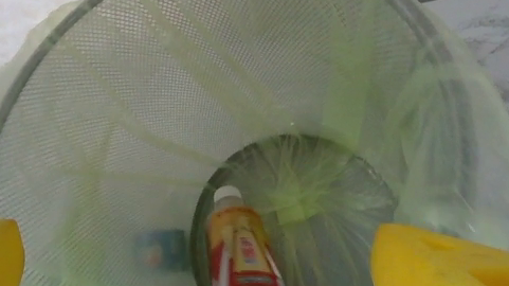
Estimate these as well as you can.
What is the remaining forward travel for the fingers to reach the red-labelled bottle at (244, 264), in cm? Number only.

20.6

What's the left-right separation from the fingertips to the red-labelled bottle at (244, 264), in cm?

4.3 to the right

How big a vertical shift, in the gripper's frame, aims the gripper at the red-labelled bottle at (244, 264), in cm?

23.6 down

